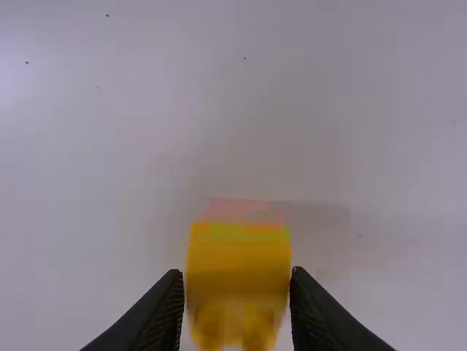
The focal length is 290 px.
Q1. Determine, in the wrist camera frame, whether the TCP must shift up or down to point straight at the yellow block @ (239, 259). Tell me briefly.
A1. Up, in its own frame.

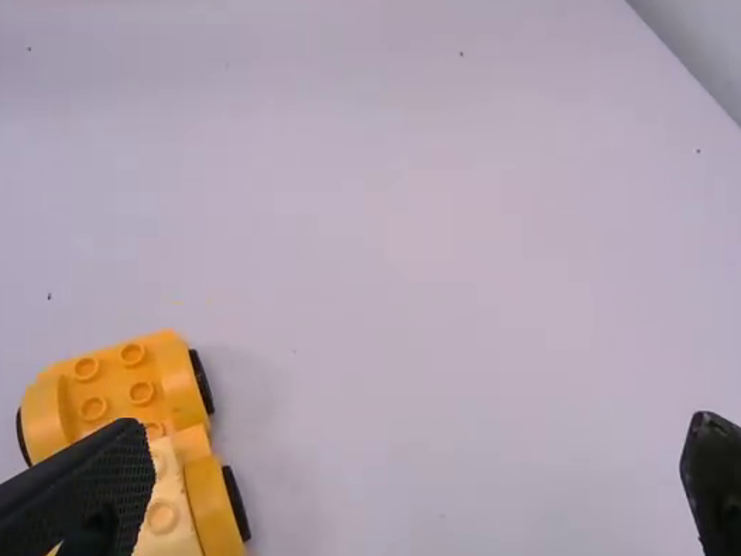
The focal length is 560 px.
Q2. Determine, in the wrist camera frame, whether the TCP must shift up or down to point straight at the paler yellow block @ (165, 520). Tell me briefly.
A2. Down, in its own frame.

